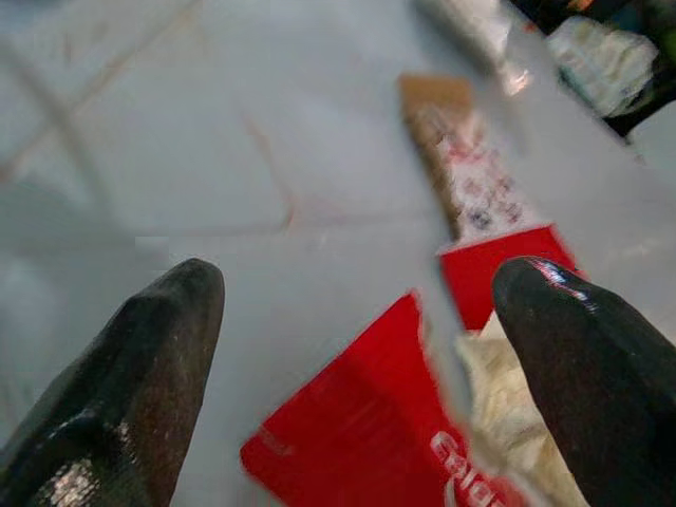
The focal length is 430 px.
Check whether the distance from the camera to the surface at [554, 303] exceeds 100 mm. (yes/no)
No

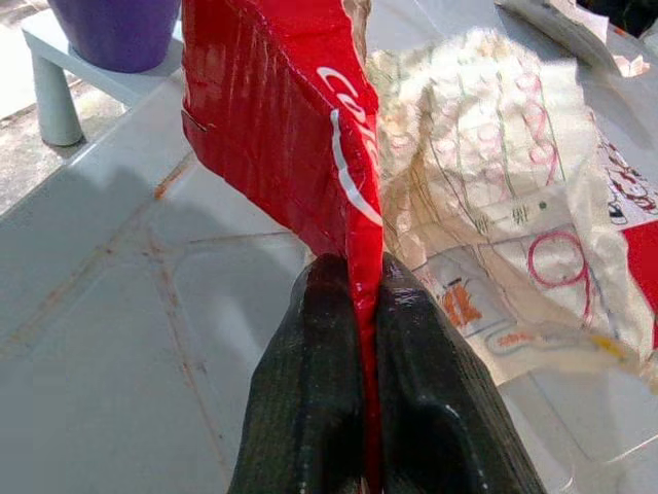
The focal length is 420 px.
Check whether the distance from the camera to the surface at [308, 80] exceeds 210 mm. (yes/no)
No

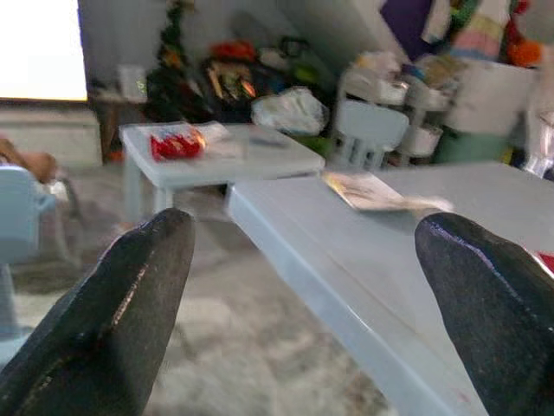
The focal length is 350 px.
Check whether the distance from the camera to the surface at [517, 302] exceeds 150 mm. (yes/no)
No

